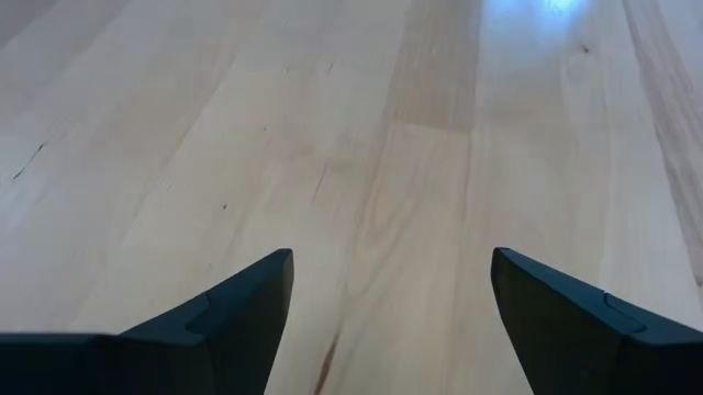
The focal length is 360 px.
Operator: Which is nearer in depth, the spot at pixel (200, 315) or the spot at pixel (36, 81)? Reply in plain English.
Robot: The spot at pixel (200, 315) sits closer.
Operator: Give me the depth of the spot at pixel (348, 203). Reply in plain English.
Robot: Close to 6.4 in.
Operator: Let me know the depth of the spot at pixel (464, 324). Reply in plain English.
Robot: 5.4 in from the camera.
Operator: What's the range from the camera to the spot at pixel (56, 52)? Reply in plain English.
Robot: Looks like 8.4 in.
Operator: Find the depth of the spot at pixel (405, 80). Reply in plain English.
Robot: 8.0 in.
Operator: For this image, determine the depth of the spot at pixel (444, 188). Reply in plain English.
Robot: It's 6.6 in away.
Operator: The spot at pixel (56, 52) to the spot at pixel (444, 188), how far? Reply in plain English.
Robot: Straight line: 9.5 in.
